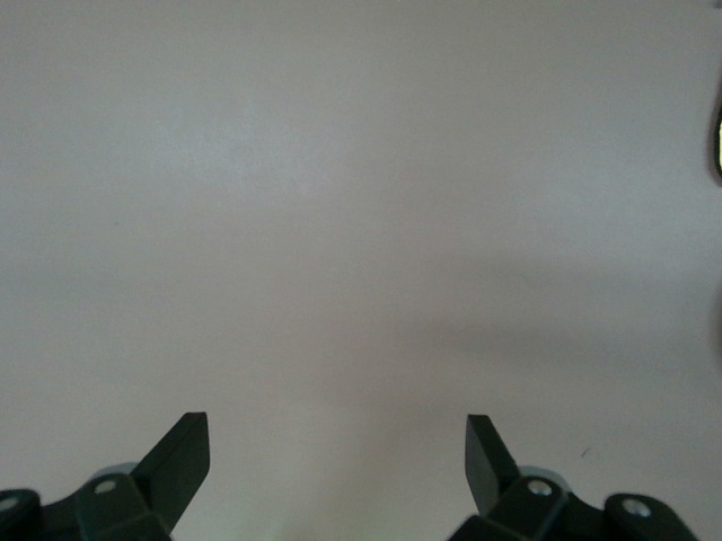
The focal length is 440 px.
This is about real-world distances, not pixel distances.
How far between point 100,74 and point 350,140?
349mm

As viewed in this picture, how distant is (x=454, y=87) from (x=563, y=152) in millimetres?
169

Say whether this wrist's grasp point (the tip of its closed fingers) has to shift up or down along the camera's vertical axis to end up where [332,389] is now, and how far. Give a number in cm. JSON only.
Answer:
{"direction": "down", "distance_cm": 10.5}

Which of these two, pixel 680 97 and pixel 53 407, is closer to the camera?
pixel 680 97

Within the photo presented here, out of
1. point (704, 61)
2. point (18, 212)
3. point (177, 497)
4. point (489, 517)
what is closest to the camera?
point (489, 517)

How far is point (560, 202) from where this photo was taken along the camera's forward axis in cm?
58.7

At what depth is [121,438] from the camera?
0.669 m

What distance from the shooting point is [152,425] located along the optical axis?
0.663 metres

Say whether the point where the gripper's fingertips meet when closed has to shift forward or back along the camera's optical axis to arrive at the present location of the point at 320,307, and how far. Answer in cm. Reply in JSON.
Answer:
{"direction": "forward", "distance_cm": 45.8}

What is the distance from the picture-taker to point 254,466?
0.666 m

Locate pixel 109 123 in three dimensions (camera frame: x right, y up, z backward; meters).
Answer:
(-0.349, 0.209, -0.595)

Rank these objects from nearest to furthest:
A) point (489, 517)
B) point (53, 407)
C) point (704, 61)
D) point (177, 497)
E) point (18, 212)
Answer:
point (489, 517), point (177, 497), point (704, 61), point (18, 212), point (53, 407)

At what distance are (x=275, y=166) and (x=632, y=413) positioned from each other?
61.8 cm

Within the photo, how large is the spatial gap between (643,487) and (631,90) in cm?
56.7

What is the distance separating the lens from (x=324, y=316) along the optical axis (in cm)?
62.4

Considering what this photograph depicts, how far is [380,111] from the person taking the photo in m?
0.578

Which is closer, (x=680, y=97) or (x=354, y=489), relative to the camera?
(x=680, y=97)

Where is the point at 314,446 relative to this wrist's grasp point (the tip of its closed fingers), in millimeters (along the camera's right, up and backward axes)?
(-66, -196, -493)

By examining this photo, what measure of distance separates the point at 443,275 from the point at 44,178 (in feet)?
1.894

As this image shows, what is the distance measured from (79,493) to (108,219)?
1.980ft

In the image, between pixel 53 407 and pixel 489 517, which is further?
pixel 53 407

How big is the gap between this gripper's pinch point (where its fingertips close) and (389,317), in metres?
0.458

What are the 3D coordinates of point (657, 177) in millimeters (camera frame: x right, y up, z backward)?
(389, 130, -576)

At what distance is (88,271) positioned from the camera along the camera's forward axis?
62.9 cm

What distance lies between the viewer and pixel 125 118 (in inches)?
23.34

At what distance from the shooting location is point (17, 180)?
2.009ft

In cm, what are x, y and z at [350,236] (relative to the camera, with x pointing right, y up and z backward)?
(-2.0, 5.4, -60.5)
